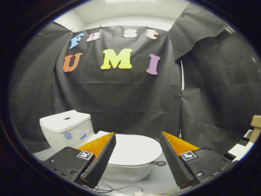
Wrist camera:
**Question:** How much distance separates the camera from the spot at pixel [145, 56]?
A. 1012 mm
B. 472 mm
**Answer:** A

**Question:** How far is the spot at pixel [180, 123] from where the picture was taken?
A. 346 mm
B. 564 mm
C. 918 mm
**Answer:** C

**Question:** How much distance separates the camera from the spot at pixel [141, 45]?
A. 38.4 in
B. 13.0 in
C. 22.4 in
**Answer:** A

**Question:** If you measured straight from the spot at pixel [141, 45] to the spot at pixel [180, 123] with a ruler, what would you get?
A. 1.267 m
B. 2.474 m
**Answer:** A

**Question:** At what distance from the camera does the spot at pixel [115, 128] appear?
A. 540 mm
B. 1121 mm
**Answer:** B

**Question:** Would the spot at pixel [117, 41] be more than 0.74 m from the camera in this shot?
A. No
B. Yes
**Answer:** B

